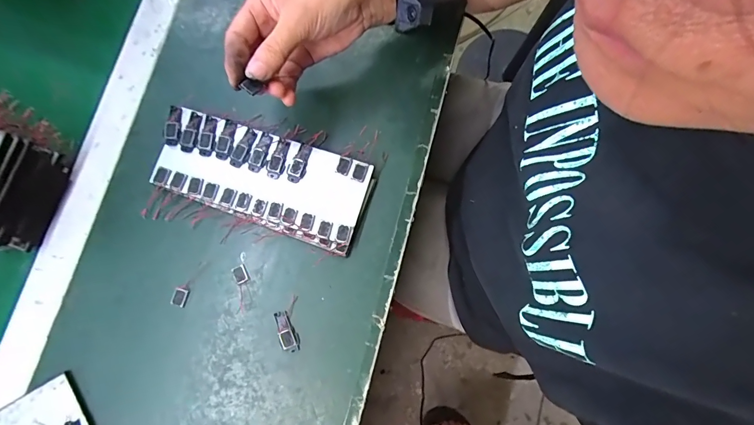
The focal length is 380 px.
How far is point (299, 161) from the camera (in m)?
0.36
